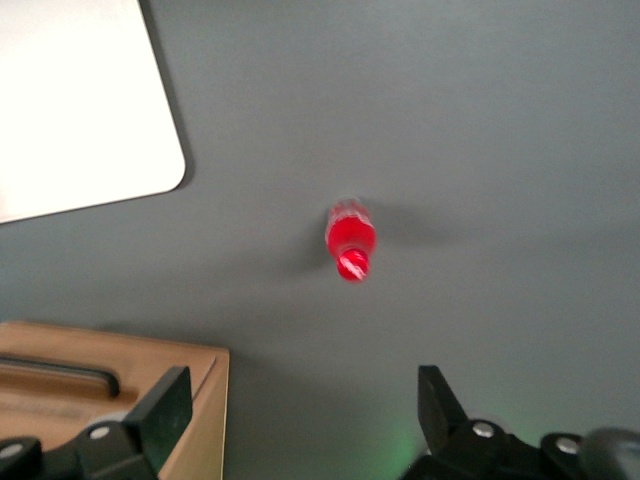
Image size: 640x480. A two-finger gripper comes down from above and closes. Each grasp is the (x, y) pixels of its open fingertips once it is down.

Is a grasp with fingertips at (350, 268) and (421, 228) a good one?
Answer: No

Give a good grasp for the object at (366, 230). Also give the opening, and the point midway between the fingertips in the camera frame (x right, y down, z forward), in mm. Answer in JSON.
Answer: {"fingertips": [[319, 252], [385, 250]], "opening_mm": 60, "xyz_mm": [25, 10, 351]}

